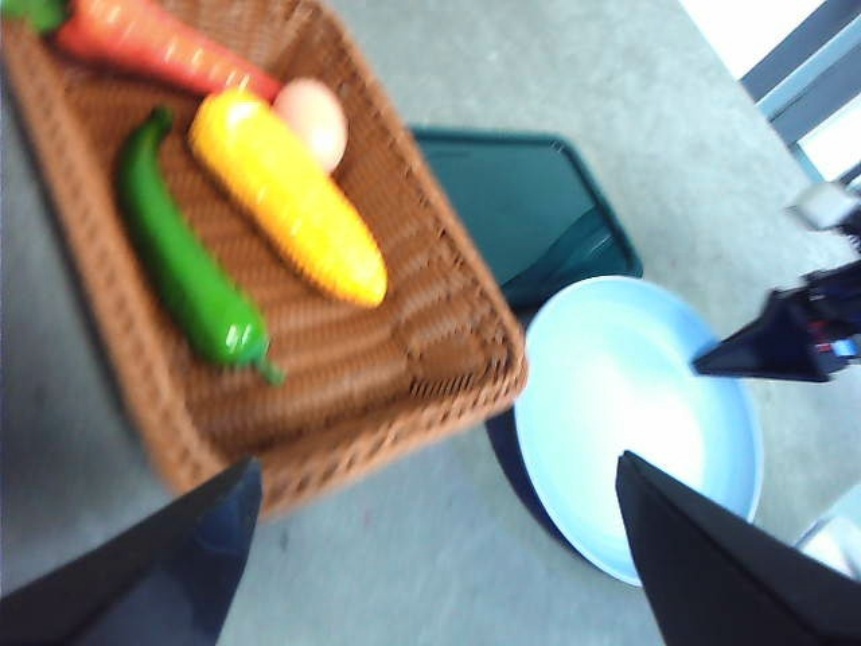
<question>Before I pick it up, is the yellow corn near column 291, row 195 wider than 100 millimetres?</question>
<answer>nope</answer>
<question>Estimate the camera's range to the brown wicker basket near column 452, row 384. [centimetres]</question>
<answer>roughly 34.0 centimetres</answer>
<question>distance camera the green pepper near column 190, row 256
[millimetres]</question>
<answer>roughly 285 millimetres</answer>
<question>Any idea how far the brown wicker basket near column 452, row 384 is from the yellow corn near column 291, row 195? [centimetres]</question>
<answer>roughly 13.3 centimetres</answer>
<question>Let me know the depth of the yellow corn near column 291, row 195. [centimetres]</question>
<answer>roughly 31.8 centimetres</answer>
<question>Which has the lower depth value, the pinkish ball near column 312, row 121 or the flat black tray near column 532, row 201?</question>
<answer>the pinkish ball</answer>
